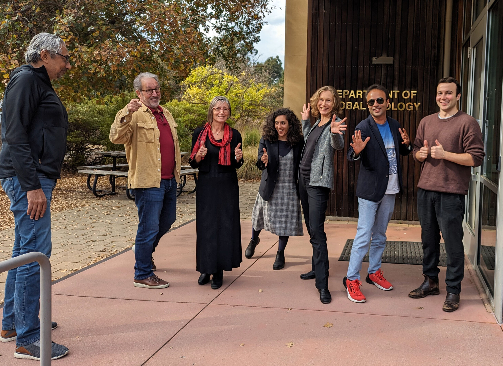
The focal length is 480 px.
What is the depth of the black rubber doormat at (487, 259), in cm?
425.0
